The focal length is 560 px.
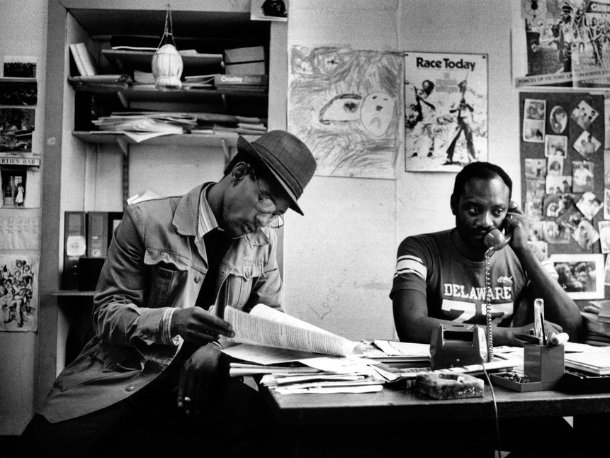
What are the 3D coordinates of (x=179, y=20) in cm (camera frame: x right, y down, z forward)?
(-72, -120, 325)

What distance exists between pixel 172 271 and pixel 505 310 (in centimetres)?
131

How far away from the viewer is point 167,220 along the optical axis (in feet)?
6.24

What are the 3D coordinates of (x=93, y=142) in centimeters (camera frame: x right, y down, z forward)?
(-127, -52, 340)

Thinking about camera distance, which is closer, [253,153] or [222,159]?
[253,153]

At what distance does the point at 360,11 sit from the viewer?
324cm

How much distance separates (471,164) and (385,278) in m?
0.99

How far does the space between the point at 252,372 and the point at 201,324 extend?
0.28 m

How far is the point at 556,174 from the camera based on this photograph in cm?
326

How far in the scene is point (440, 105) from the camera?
3.24 metres

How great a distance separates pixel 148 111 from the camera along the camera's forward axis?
3.27 metres

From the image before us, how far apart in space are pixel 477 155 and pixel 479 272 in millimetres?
1172

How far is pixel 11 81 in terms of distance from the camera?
315cm

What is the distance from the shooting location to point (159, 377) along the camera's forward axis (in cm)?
183

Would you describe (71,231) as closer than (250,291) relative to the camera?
No

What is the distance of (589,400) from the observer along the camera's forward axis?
1.17 metres

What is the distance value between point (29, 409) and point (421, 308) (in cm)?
230

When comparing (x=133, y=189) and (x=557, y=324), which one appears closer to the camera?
(x=557, y=324)

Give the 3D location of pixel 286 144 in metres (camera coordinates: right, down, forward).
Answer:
(-0.06, -0.29, 1.89)

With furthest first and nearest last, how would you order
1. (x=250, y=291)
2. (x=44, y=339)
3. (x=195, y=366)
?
(x=44, y=339) → (x=250, y=291) → (x=195, y=366)

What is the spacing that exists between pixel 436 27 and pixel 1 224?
272 centimetres

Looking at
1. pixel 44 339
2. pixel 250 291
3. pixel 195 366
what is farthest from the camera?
pixel 44 339

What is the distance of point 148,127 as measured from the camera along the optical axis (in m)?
3.08
